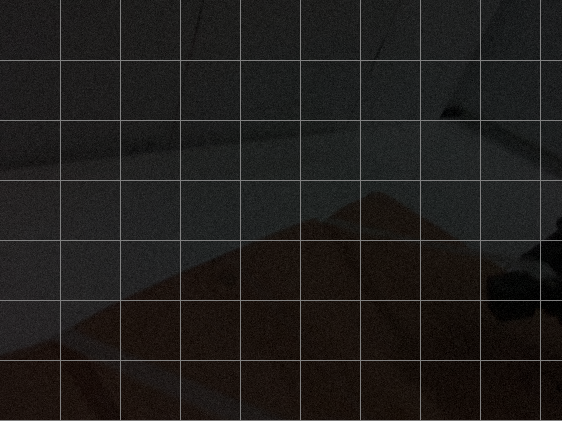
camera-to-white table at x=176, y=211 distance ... 50.9 cm
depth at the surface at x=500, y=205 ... 72.8 cm
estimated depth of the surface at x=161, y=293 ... 40.0 cm
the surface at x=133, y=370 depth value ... 34.2 cm
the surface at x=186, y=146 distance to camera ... 65.0 cm
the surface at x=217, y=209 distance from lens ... 53.1 cm
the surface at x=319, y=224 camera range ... 54.6 cm
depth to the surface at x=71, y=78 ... 50.2 cm
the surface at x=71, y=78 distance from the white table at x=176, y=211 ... 15.7 cm
